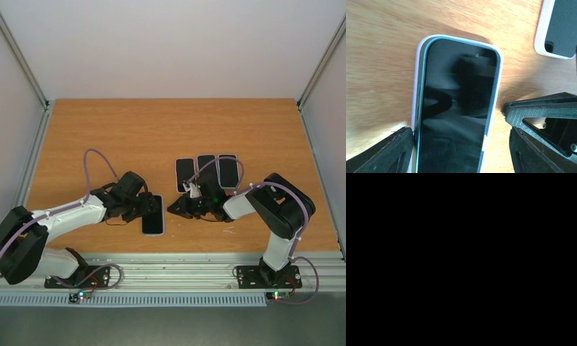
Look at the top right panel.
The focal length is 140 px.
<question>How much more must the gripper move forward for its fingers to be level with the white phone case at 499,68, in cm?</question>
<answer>4.5cm</answer>
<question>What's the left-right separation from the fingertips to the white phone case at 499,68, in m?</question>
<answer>0.032m to the right</answer>
